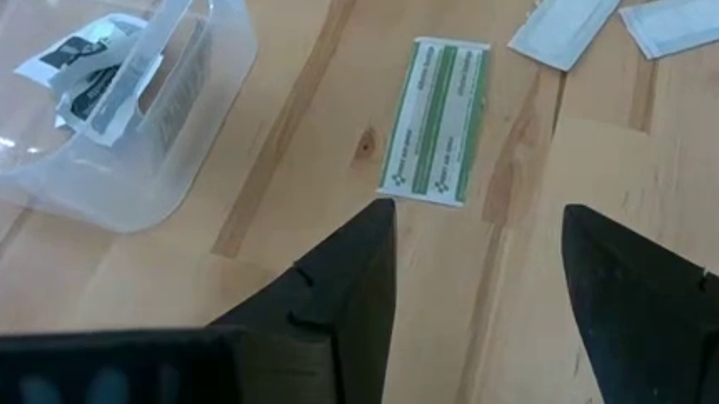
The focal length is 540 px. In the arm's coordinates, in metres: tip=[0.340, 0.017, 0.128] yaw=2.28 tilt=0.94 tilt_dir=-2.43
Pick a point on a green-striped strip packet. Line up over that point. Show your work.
Green-striped strip packet: pixel (436, 141)
Where the gripper would land: (462, 353)
Error right in the picture ≈ -0.011 m
Error up in the picture ≈ 0.094 m
Picture right, in the arm's axes = (cos(yaw), sin(yaw)) = (cos(2.28), sin(2.28)) = (-0.651, 0.759)
Picture up, in the arm's axes = (-sin(yaw), cos(yaw)) = (-0.759, -0.651)
Move = error right × picture right + error up × picture up = -0.011 × (-0.651, 0.759) + 0.094 × (-0.759, -0.651) = (-0.064, -0.070) m
New position = tip + move = (0.340, 0.017) + (-0.064, -0.070) = (0.276, -0.053) m
Length of the move = √((-0.064)² + (-0.070)²) = 0.095 m
Already lined up (within 0.02 m)? 0.095 ≥ 0.02, so no
